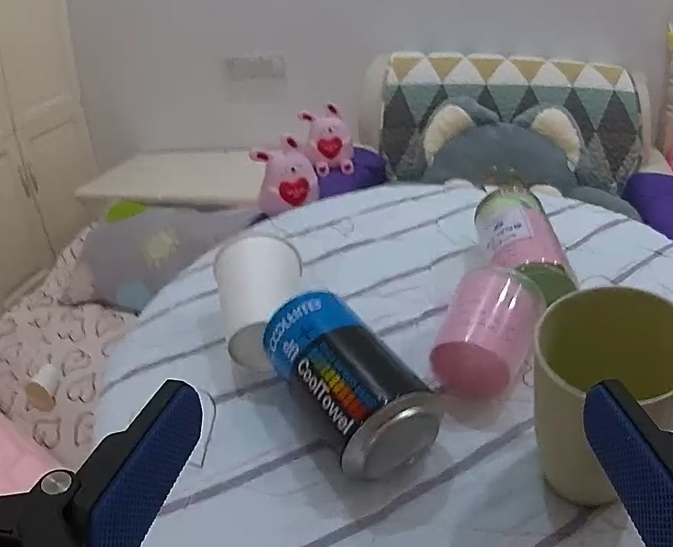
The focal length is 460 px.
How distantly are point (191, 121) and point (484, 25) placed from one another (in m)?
1.076

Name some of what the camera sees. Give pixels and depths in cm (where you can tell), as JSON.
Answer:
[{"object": "white paper cup", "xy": [253, 294], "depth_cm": 31.4}, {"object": "pale green cup", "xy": [565, 420], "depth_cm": 16.7}, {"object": "pink clear cup", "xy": [485, 331]}]

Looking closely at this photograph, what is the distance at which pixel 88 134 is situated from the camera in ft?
5.947

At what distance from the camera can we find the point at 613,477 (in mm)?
85

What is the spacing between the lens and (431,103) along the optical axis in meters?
1.069

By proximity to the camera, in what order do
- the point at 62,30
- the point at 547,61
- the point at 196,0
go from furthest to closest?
the point at 62,30 > the point at 196,0 > the point at 547,61

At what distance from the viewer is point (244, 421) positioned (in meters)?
0.286

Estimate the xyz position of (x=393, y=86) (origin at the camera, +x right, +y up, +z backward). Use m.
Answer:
(0.138, 0.479, -1.110)

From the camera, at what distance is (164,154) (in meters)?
1.707

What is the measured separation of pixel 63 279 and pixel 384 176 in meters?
1.048

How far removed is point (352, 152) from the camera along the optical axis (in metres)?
1.045

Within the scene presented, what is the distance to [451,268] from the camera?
409 mm

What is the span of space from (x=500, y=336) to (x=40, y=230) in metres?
1.959

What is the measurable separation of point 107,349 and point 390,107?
3.034ft

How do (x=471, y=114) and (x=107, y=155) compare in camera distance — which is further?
(x=107, y=155)

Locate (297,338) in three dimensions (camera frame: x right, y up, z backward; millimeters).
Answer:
(-23, -38, -268)

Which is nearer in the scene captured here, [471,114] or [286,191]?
[286,191]

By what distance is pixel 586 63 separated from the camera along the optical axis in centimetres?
98.7
